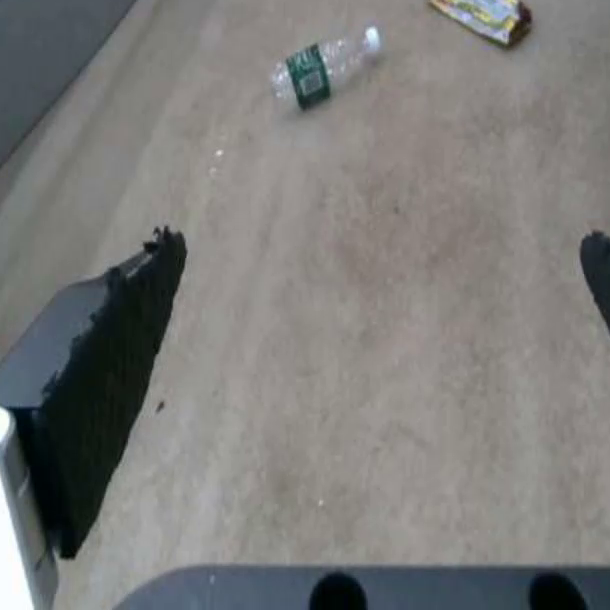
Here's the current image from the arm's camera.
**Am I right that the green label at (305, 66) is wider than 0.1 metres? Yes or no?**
No.

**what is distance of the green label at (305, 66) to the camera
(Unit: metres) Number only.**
0.724

